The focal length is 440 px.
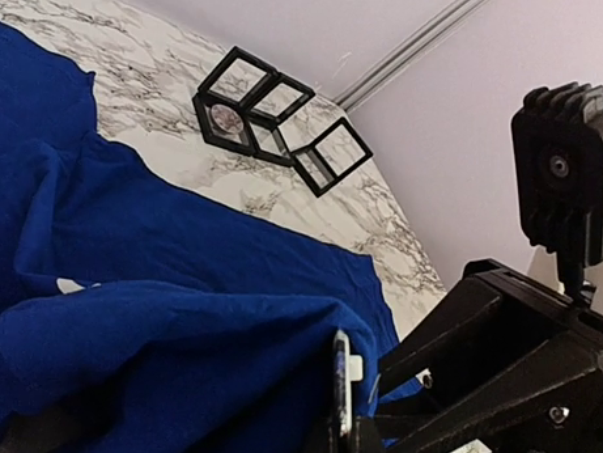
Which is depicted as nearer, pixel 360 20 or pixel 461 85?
pixel 360 20

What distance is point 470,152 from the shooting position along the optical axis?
2.537 feet

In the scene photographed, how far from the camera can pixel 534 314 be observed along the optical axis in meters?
0.139

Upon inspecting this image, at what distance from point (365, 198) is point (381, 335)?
27.0 centimetres

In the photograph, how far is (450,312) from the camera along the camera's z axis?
0.490ft

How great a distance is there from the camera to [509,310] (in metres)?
0.149

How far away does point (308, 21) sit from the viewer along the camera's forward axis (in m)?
0.686

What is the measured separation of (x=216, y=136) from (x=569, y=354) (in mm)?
410

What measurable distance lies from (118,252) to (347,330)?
0.230 m

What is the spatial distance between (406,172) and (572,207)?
0.748 m

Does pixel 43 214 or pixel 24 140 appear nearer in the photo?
pixel 43 214

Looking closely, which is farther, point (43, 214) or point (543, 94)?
point (43, 214)

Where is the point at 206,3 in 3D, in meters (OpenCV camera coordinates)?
(-0.143, -0.317, 0.570)

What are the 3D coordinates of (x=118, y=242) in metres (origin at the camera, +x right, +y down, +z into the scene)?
(-0.128, 0.012, 0.292)

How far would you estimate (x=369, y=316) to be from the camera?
19.34 inches

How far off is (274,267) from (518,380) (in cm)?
31.1

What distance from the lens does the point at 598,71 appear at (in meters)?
0.628

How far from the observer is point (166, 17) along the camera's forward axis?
560 millimetres

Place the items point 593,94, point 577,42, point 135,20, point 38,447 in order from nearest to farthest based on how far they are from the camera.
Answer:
point 593,94
point 38,447
point 135,20
point 577,42

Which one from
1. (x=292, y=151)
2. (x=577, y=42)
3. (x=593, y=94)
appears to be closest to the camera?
(x=593, y=94)

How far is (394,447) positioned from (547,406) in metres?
0.048

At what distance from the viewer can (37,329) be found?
10.4cm

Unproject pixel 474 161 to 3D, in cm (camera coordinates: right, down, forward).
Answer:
(31.9, -11.9, 76.7)
